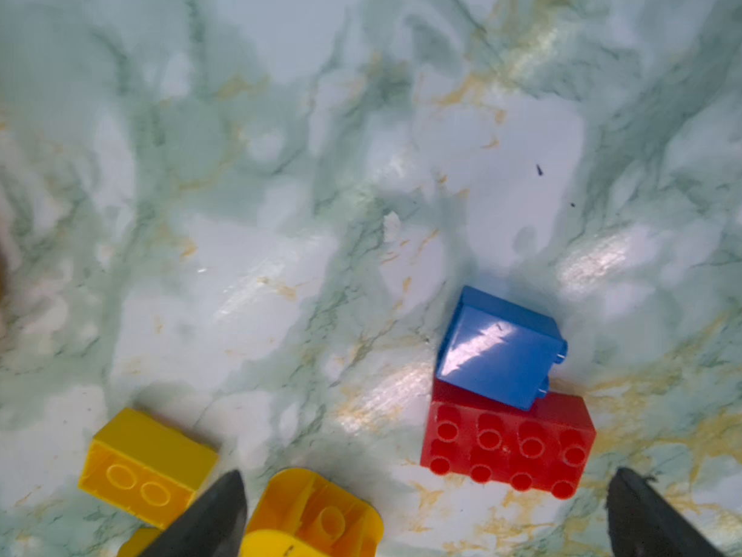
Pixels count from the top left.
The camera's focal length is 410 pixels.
Operator: Does the blue brick have a width larger than 2 centimetres?
Robot: Yep
Operator: What's the distance from my viewpoint to the blue brick?
Robot: 14.7 centimetres
Operator: Find the distance between the rounded yellow lego at (314, 534) and the camera.
Robot: 17.4 centimetres
